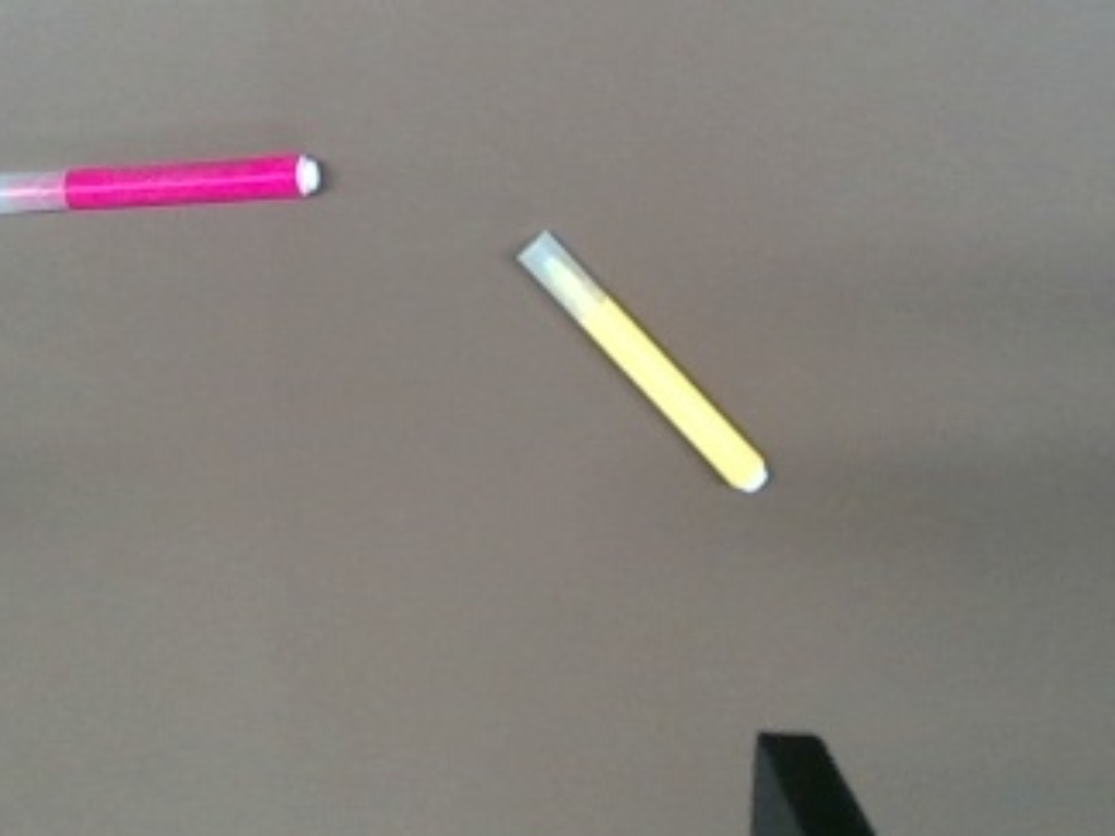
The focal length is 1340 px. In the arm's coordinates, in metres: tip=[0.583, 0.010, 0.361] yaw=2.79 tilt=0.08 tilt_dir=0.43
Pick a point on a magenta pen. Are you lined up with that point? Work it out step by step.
Magenta pen: at (259, 173)
Going straight down, the gripper lands at: (481, 270)
Offset right in the image ≈ -0.085 m
Offset up in the image ≈ 0.039 m
Image right, in the arm's axes = (cos(yaw), sin(yaw)) = (cos(2.79), sin(2.79)) = (-0.939, 0.344)
Image up, in the arm's axes = (-sin(yaw), cos(yaw)) = (-0.344, -0.939)
Move = offset right × image right + offset up × image up = -0.085 × (-0.939, 0.344) + 0.039 × (-0.344, -0.939) = (0.066, -0.066) m
Target = tip + move = (0.583, 0.010) + (0.066, -0.066) = (0.649, -0.056) m
Length of the move = √(0.066² + (-0.066)²) = 0.093 m
Lined up (within 0.02 m)? 0.093 ≥ 0.02, so no
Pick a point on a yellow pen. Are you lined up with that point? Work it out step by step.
Yellow pen: at (548, 259)
Going straight down, the gripper lands at: (481, 270)
Offset right in the image ≈ 0.027 m
Offset up in the image ≈ 0.005 m
Image right, in the arm's axes = (cos(yaw), sin(yaw)) = (cos(2.79), sin(2.79)) = (-0.939, 0.344)
Image up, in the arm's axes = (-sin(yaw), cos(yaw)) = (-0.344, -0.939)
Move = offset right × image right + offset up × image up = 0.027 × (-0.939, 0.344) + 0.005 × (-0.344, -0.939) = (-0.027, 0.005) m
Target = tip + move = (0.583, 0.010) + (-0.027, 0.005) = (0.556, 0.015) m
Length of the move = √((-0.027)² + 0.005²) = 0.027 m
Lined up (within 0.02 m)? 0.027 ≥ 0.02, so no
